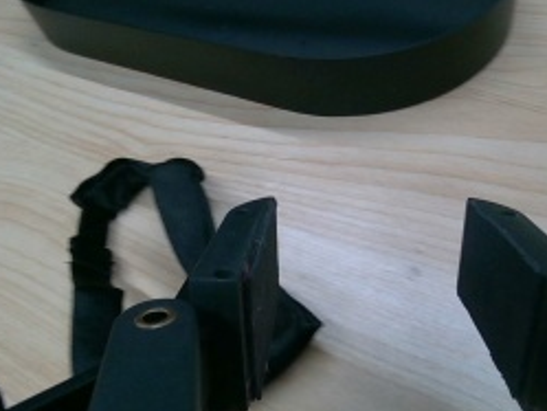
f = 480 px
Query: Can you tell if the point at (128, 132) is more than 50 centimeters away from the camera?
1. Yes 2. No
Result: 2
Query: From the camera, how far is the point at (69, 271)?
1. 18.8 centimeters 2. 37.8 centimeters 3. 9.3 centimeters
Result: 1
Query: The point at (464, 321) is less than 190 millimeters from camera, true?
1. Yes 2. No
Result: 1
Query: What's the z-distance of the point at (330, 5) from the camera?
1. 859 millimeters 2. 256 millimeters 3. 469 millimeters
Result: 2
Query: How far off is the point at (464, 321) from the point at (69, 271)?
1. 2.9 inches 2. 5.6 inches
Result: 2
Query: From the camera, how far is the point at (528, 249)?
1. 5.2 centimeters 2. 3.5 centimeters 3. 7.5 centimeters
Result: 3
